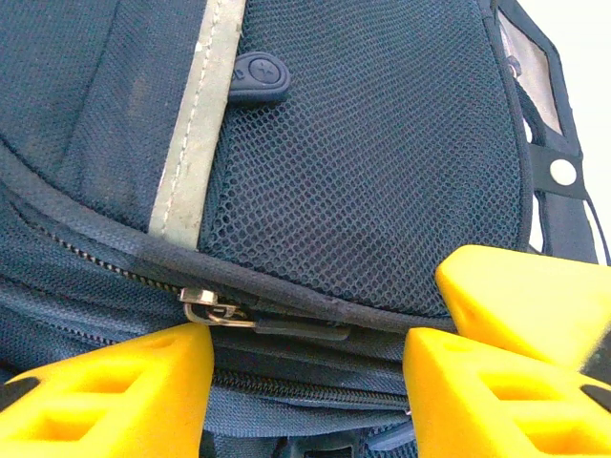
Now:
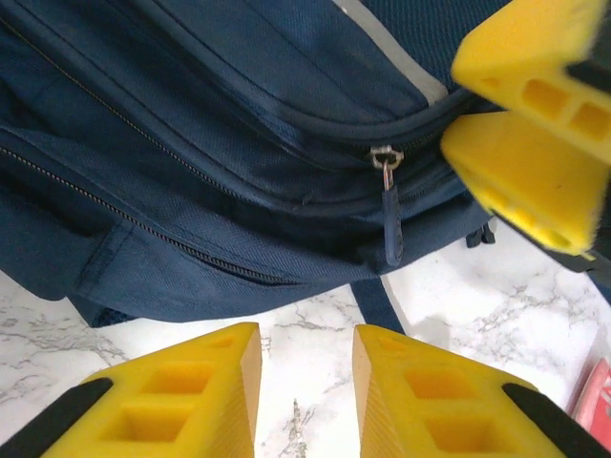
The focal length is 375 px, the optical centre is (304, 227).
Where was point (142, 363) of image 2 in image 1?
on the gripper
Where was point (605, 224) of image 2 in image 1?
out of view
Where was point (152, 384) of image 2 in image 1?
on the gripper
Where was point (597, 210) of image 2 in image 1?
out of view
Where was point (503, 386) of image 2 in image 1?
on the gripper
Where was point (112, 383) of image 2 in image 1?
on the gripper
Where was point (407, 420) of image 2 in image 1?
on the gripper
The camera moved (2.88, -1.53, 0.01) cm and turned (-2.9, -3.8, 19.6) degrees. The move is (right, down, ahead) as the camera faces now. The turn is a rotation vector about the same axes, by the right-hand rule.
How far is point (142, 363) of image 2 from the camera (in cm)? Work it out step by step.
Same point in image 1: it moves with the camera, so can't triangulate
Estimated depth ≈ 7.0 cm
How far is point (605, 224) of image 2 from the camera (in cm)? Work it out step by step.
Same point in image 1: out of view, so can't triangulate
Estimated depth ≈ 11.9 cm
